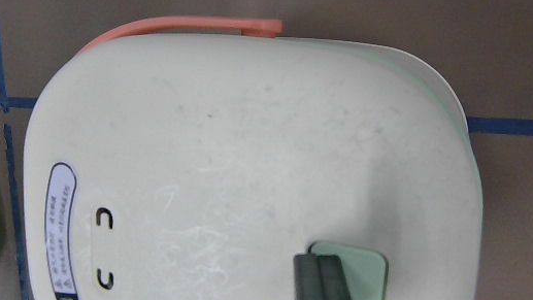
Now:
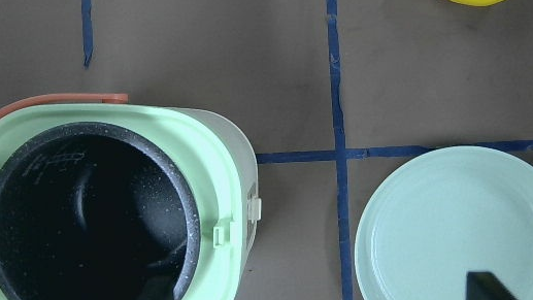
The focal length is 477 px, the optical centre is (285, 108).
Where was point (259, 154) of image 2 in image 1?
[470, 117]
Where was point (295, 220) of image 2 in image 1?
[514, 221]
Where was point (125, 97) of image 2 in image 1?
[277, 26]
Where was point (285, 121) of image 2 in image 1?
[516, 70]
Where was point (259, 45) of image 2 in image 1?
out of view
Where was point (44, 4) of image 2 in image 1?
out of view
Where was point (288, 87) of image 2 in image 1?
[528, 15]
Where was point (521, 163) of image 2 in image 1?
out of view
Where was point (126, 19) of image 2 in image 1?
out of view
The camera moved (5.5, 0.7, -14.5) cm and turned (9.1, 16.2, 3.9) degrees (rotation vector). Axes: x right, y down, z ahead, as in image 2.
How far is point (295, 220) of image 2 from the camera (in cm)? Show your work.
Match in image 1: (514, 221)
Lens distortion: small
With the camera's turn undone = (514, 221) rotated by (-9.1, -16.2, -3.9) degrees = (380, 280)
Parallax in x = 380 - 295 = 85 px
Pixels from centre = 380 - 285 = 95 px
Depth = (focal length · move right - pixels from centre · move ahead) / parallax = (477 · 5.5 - 95 · (-14.5)) / 85 = (2623.5 - (-1377.5)) / 85 = 4001 / 85 = 47.1 cm
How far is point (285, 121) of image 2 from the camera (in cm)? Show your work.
Match in image 1: (516, 70)
Lens distortion: small
With the camera's turn undone = (516, 70) rotated by (-9.1, -16.2, -3.9) degrees = (365, 136)
Parallax in x = 365 - 285 = 80 px
Pixels from centre = 365 - 285 = 80 px
Depth = (focal length · move right - pixels from centre · move ahead) / parallax = (477 · 5.5 - 80 · (-14.5)) / 80 = (2623.5 - (-1160)) / 80 = 3783.5 / 80 = 47.3 cm
